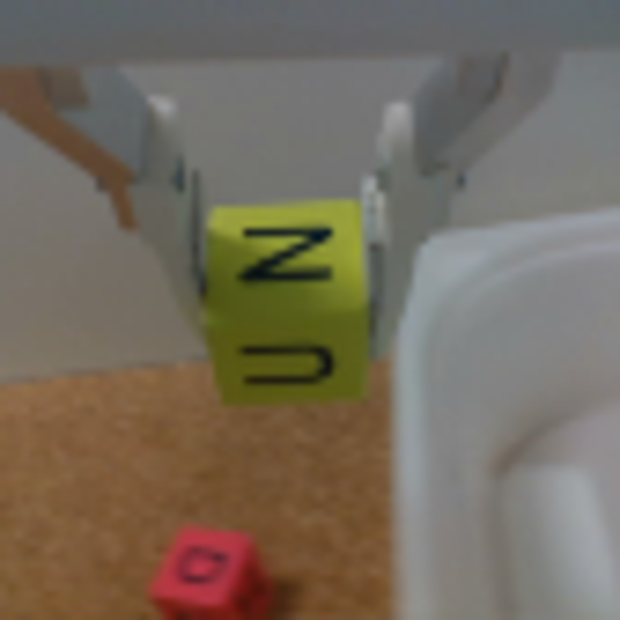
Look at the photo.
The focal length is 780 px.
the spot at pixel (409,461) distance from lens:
263 millimetres
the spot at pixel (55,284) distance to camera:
475 millimetres
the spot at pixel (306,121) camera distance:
442 millimetres
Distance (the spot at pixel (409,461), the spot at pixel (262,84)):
251 millimetres
